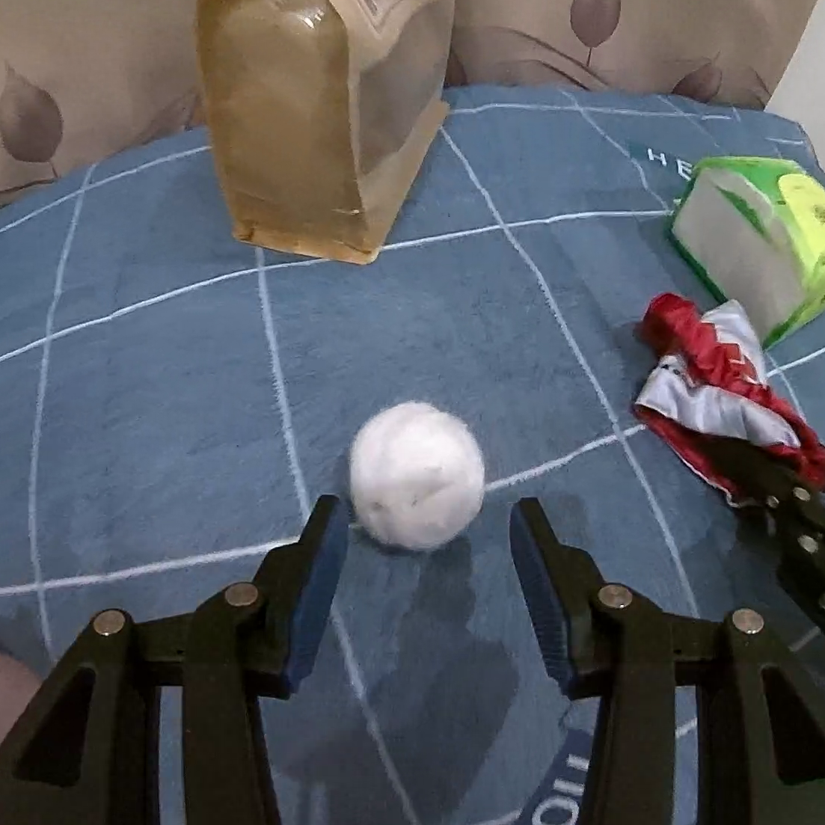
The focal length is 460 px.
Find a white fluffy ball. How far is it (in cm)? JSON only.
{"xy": [416, 460], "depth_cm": 13.8}
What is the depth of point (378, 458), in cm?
13.9
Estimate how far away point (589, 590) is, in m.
0.078
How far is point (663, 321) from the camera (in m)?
0.179
